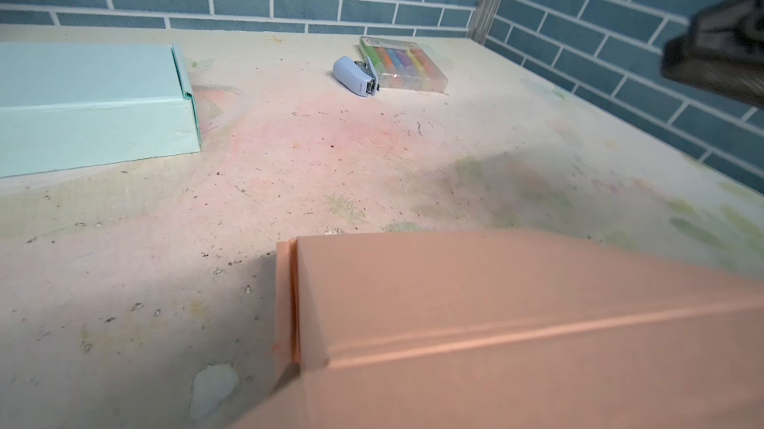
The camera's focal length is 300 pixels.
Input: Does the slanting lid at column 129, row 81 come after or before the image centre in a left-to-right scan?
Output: Before.
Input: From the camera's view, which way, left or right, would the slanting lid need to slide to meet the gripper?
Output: Right.
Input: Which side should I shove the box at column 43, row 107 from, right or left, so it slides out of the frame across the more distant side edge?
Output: Left.
